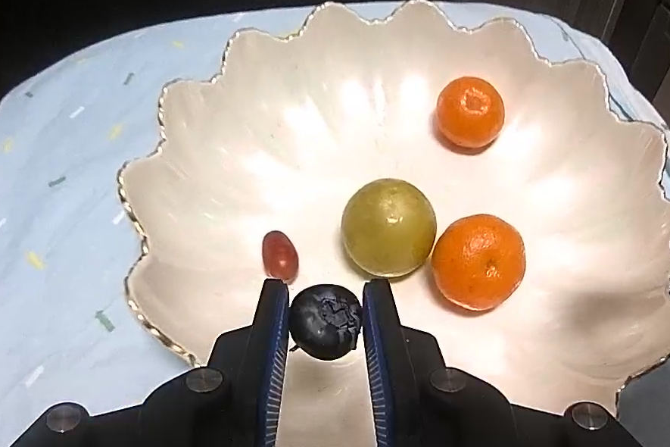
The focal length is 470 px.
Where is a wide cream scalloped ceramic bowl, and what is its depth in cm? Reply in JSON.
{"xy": [255, 114], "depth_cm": 27.8}
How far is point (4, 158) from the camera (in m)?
0.294
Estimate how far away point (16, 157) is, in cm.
29.6
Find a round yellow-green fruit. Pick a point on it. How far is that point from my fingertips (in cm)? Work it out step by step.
Where the fingertips would meet: pixel (323, 298), depth ~ 13.1 cm
Round yellow-green fruit: pixel (387, 226), depth ~ 21.2 cm
Ahead = object depth - fingertip depth = 21.2 - 13.1 = 8.1 cm
Right of the fingertips ~ 2.9 cm
Down from the fingertips ~ -1.2 cm
Straight-line distance = sqrt(ahead**2 + right**2 + down**2) = sqrt(8.1**2 + 2.9**2 + (-1.2)**2) = 8.7 cm
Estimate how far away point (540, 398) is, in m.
0.172
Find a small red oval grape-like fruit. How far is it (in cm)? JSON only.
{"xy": [280, 252], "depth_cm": 23.1}
